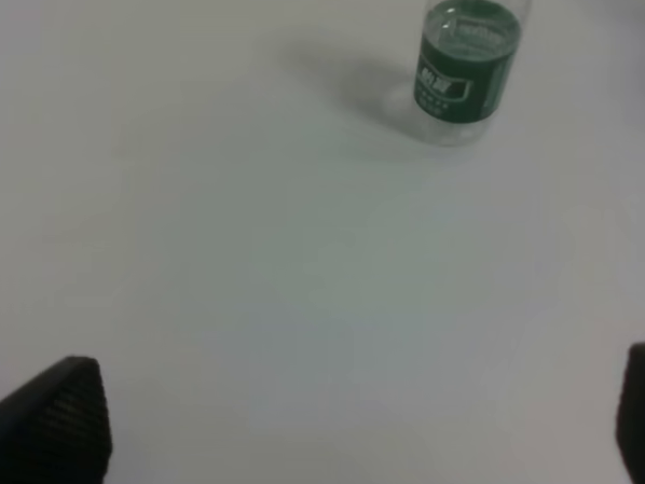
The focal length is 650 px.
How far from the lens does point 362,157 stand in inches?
16.95

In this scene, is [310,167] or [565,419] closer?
[565,419]

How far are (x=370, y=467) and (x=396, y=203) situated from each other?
0.547 ft

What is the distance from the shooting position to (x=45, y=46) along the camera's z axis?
493mm

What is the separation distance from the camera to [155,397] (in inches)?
12.72

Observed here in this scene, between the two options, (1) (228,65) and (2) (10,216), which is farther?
(1) (228,65)

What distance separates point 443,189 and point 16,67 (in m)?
0.318

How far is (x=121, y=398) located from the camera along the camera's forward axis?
12.69 inches

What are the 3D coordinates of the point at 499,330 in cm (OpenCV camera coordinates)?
(9.5, 4.8, 35.2)

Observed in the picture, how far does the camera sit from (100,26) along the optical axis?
0.511 metres

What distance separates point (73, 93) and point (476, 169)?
0.923 feet

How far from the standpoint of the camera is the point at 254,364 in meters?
0.335

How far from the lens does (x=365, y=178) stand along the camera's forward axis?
41.9 cm

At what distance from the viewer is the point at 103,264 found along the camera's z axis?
37.2 cm

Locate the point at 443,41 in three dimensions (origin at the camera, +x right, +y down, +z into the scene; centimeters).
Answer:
(6.9, -11.4, 37.6)

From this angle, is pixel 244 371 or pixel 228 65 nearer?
pixel 244 371

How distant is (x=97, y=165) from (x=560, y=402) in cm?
30.6

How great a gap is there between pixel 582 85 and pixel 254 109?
0.239 metres

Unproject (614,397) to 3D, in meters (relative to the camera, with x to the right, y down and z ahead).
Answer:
(0.146, 0.078, 0.329)

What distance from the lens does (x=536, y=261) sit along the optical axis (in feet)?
1.252

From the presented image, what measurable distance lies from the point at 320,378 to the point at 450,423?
0.067 meters
